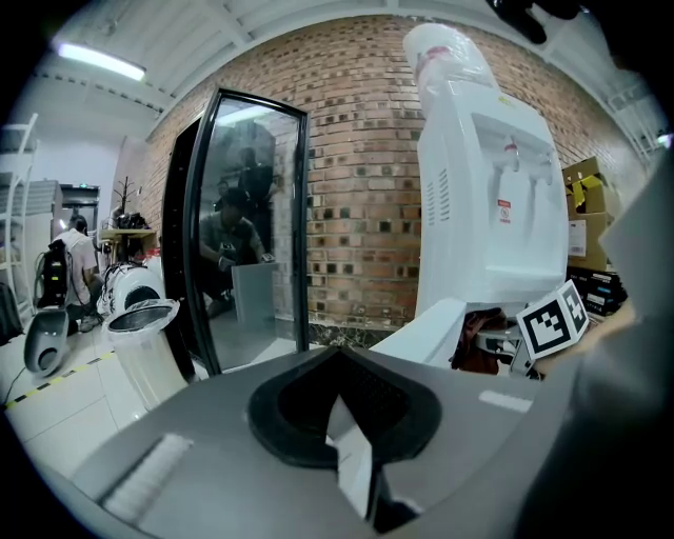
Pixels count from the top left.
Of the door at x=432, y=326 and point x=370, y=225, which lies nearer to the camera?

The door at x=432, y=326.

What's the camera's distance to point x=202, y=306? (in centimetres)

37.0 cm.

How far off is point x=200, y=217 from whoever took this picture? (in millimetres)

352 mm.

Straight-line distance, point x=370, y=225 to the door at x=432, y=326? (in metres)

0.537 m.

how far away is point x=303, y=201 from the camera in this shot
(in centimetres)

51.9 cm.

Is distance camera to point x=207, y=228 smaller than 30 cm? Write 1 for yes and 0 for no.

0

